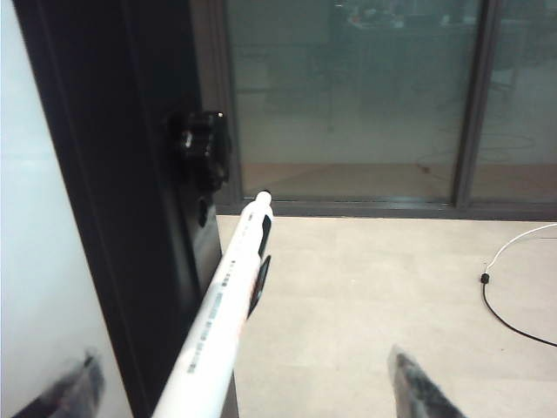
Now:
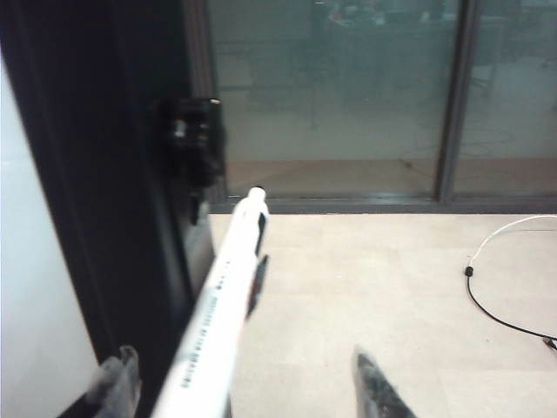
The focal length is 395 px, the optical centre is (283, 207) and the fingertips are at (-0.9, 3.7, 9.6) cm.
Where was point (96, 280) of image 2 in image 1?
[114, 277]
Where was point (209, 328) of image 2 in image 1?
[214, 321]
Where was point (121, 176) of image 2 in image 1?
[136, 181]
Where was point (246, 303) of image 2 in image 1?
[249, 301]
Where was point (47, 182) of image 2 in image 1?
[69, 184]
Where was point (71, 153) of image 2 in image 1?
[93, 159]
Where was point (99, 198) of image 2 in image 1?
[117, 200]
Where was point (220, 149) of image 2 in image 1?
[227, 156]
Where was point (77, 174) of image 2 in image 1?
[97, 178]
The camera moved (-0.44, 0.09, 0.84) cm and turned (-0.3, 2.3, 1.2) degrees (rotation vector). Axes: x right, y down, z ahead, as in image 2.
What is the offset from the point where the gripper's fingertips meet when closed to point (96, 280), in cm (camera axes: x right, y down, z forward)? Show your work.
Match in image 1: (114, 277)
Lens distortion: small
With the camera's turn undone = (114, 277) rotated by (0.3, -2.3, -1.2) degrees = (97, 280)
Disparity in x = 97 - 96 = 1 px, too small to triangulate
Estimated depth: about 10.1 cm
Right of the camera = (x - centre x) * depth / focal length = (96 - 283) * 10.1 / 395 = -4.8 cm
Down from the camera = (y - centre y) * depth / focal length = (280 - 207) * 10.1 / 395 = 1.9 cm
From the fingertips = (right, down, depth) - fingertips = (-4.8, 1.9, 10.1) - (-0.9, 3.7, 9.6) = (-3.9, -1.8, 0.5) cm
Is that point where the fingertips would close? maybe
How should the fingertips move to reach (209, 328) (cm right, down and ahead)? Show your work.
Match in image 1: (214, 321)
Lens distortion: small
With the camera's turn undone = (214, 321) rotated by (0.3, -2.3, -1.2) degrees = (200, 321)
Disparity in x = 200 - 209 = -9 px, too small to triangulate
Estimated depth: about 10.0 cm
Right of the camera = (x - centre x) * depth / focal length = (209 - 283) * 10.0 / 395 = -1.9 cm
Down from the camera = (y - centre y) * depth / focal length = (328 - 207) * 10.0 / 395 = 3.1 cm
From the fingertips = (right, down, depth) - fingertips = (-1.9, 3.1, 10.0) - (-0.9, 3.7, 9.6) = (-1.0, -0.6, 0.4) cm
Is that point where the fingertips would close? maybe
